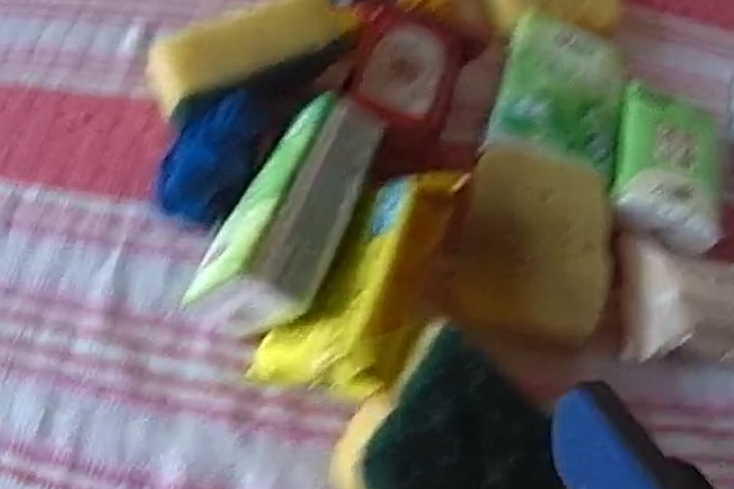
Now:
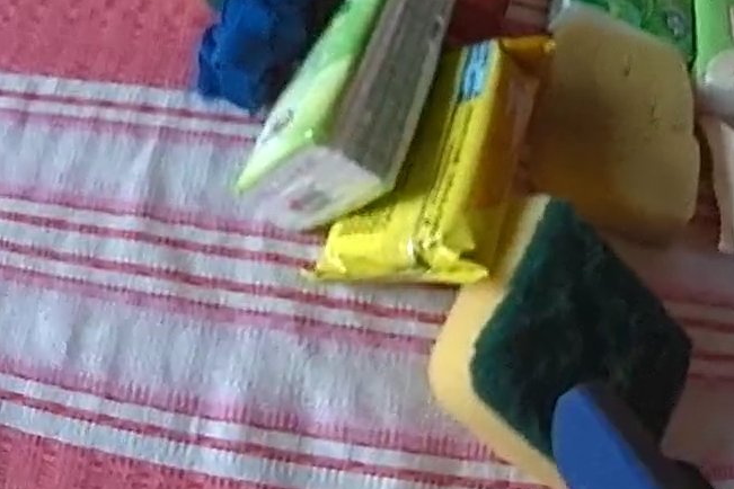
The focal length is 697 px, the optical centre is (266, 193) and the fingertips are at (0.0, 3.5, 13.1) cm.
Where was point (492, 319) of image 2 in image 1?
[379, 429]
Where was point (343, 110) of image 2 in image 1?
[265, 247]
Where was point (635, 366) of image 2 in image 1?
[514, 468]
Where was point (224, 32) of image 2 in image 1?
[177, 164]
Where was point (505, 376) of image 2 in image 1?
[386, 478]
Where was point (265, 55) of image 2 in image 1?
[210, 187]
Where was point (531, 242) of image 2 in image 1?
[419, 364]
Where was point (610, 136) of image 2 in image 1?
[522, 257]
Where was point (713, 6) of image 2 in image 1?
[639, 125]
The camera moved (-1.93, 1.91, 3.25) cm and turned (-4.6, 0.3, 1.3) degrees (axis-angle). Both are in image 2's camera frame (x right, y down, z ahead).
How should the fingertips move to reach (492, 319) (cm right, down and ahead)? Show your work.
In image 1: (379, 429)
Lens distortion: small
Corrected for the turn = (379, 429) rotated by (4.6, -0.3, -1.3) degrees = (377, 365)
Parallax in x = 377 - 492 = -115 px
Pixels from centre = 377 - 266 = 111 px
Depth = (focal length × move right - pixels from centre × move ahead) / parallax = (697 × (-1.93) - 111 × 3.25) / (-115) = (-1345.21 - 360.75) / (-115) = -1705.96 / (-115) = 14.8 cm
Right of the camera ≈ 5.1 cm
Down from the camera ≈ 2.8 cm
From the fingertips = (right, down, depth) - fingertips = (5.1, 2.8, 14.8) - (0.0, 3.5, 13.1) = (5.1, -0.7, 1.7) cm
If I closed now, would that point be between the fingertips? no
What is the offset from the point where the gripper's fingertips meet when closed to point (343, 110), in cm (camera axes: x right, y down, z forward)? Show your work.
In image 1: (265, 247)
Lens distortion: small
Corrected for the turn = (265, 247) rotated by (4.6, -0.3, -1.3) degrees = (262, 191)
Parallax in x = 262 - 343 = -81 px
Pixels from centre = 262 - 266 = -4 px
Depth = (focal length × move right - pixels from centre × move ahead) / parallax = (697 × (-1.93) - (-4) × 3.25) / (-81) = (-1345.21 - (-13)) / (-81) = -1332.21 / (-81) = 16.4 cm
Right of the camera = (x - centre x) × depth / focal length = (343 - 266) × 16.4 / 697 = 1.8 cm
Down from the camera = (y - centre y) × depth / focal length = (110 - 193) × 16.4 / 697 = -2.0 cm
From the fingertips = (right, down, depth) - fingertips = (1.8, -2.0, 16.4) - (0.0, 3.5, 13.1) = (1.8, -5.5, 3.3) cm
If I closed now, would that point be between the fingertips? no
